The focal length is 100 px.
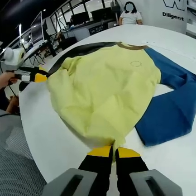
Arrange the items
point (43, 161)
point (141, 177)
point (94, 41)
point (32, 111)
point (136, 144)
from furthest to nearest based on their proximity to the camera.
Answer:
point (94, 41) → point (32, 111) → point (43, 161) → point (136, 144) → point (141, 177)

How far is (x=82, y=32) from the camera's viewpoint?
1813mm

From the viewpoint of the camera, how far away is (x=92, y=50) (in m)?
0.39

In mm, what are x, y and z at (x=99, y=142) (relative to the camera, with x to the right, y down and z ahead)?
(1, 67, 133)

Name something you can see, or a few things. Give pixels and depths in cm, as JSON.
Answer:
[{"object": "tan collar", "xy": [130, 46], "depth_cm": 32.3}, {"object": "garment", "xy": [103, 93], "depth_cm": 20.4}]

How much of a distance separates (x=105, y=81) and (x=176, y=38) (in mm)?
613

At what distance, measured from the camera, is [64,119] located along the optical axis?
19.5 centimetres

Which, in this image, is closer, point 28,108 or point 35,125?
point 35,125

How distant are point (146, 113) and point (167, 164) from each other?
0.10 meters

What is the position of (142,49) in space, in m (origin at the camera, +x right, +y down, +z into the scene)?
(0.157, -0.184, 0.292)

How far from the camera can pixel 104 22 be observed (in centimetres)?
173.4

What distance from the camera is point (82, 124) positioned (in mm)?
160

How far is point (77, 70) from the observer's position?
0.974ft

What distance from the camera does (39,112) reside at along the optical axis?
24.5 centimetres

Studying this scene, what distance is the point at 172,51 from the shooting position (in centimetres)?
26.6

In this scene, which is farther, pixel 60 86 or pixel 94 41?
pixel 94 41

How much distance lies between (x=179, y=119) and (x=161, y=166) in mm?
87

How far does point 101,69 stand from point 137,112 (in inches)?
6.48
